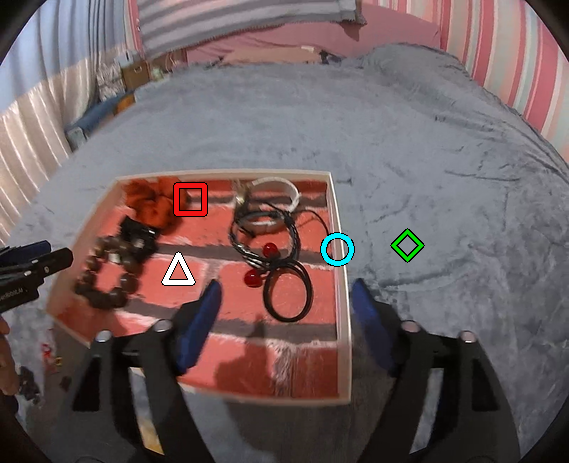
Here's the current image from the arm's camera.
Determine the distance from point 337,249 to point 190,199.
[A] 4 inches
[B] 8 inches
[B] 8 inches
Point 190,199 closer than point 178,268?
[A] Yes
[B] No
[B] No
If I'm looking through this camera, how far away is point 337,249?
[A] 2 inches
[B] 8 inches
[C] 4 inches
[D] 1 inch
[B] 8 inches
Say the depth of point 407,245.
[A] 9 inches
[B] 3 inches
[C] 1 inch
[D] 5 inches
[A] 9 inches
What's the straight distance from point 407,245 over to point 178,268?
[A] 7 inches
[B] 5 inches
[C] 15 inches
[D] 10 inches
[D] 10 inches
